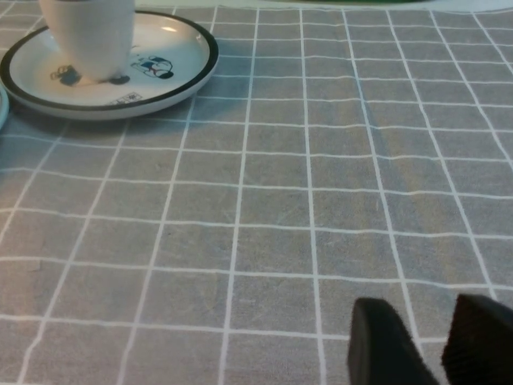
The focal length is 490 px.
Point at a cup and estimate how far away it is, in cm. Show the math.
Pixel: (90, 23)
Endpoints: (55, 41), (132, 41)
Size in pixels = 132 - 55 = 77 px
Real size: about 6.2 cm
Distance from the camera = focal length * real size / size in pixels = 490 * 6.2 / 77 = 39.5 cm
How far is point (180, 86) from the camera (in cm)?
42.7
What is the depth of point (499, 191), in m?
0.331
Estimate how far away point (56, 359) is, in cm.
24.4
